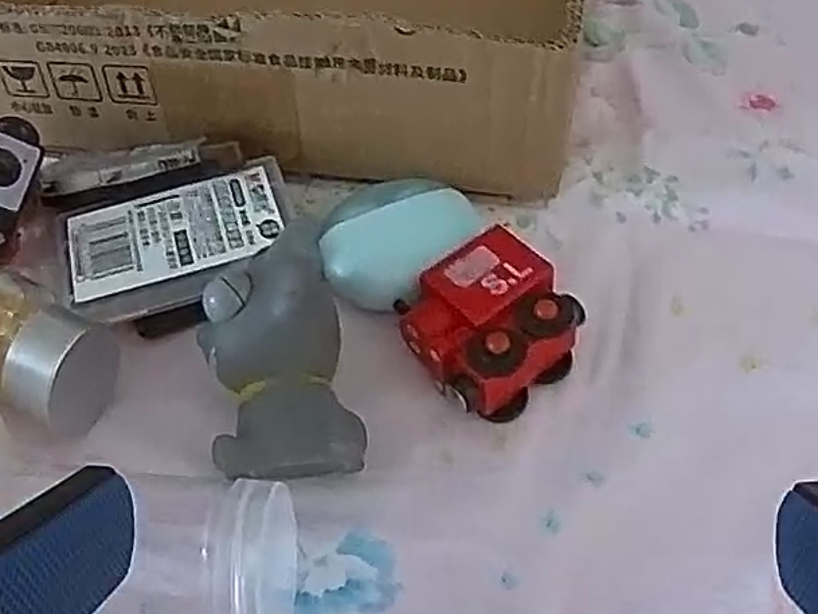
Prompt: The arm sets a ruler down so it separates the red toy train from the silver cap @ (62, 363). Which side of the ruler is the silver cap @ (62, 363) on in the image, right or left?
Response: left

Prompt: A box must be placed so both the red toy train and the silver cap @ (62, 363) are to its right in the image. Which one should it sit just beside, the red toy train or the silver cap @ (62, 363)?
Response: the silver cap

